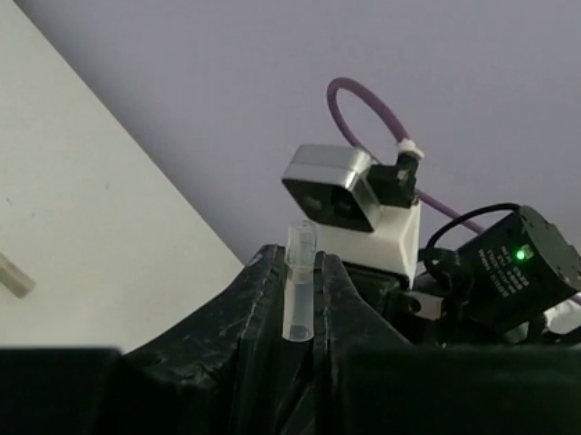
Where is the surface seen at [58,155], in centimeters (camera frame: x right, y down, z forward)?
(-30.1, -8.1, 72.4)

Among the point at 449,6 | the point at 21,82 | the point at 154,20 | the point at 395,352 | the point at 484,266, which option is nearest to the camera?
the point at 395,352

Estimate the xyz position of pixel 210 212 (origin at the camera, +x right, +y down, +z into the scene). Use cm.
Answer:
(-13.3, -0.9, 91.7)

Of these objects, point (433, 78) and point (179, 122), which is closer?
point (433, 78)

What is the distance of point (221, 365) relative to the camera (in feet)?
0.23

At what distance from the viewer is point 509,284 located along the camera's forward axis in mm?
291

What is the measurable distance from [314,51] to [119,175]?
331 millimetres

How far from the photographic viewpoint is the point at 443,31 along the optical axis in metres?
0.72

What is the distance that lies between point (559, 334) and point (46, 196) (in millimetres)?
601

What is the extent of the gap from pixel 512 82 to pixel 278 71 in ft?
1.09

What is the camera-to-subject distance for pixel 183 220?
843 mm

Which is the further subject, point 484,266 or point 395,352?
point 484,266

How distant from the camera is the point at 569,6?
0.66 m

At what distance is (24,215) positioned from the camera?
0.63 m

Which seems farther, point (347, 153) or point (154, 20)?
point (154, 20)

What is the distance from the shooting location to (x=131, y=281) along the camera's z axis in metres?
0.69

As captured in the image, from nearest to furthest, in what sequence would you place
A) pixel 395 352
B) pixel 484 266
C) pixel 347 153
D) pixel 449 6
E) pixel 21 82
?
pixel 395 352, pixel 347 153, pixel 484 266, pixel 449 6, pixel 21 82

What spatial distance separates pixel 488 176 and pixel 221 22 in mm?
452

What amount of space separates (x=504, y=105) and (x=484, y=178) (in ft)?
0.35

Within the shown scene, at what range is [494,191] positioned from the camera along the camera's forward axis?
0.78 m

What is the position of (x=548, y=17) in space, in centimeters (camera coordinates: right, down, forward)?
(33.2, -25.8, 67.2)

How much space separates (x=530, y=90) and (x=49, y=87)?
0.67 meters

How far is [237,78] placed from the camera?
0.83 m
